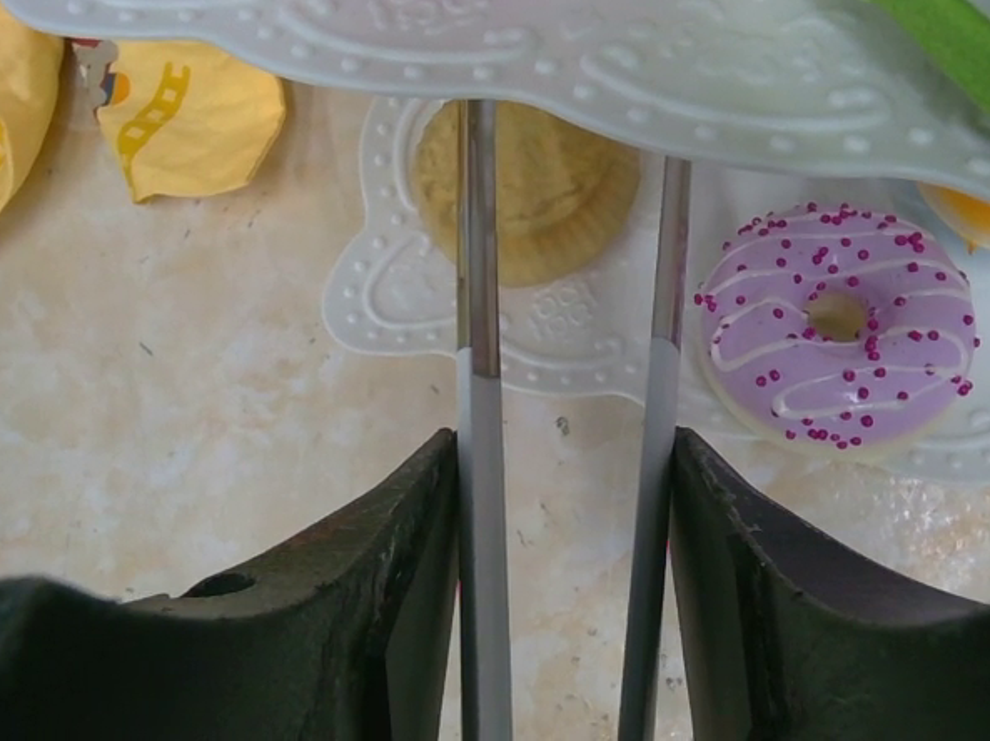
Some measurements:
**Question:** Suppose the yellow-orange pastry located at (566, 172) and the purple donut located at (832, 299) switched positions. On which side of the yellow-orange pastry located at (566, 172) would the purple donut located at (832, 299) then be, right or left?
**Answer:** Left

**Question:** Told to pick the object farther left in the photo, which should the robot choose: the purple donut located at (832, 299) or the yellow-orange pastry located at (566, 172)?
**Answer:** The yellow-orange pastry

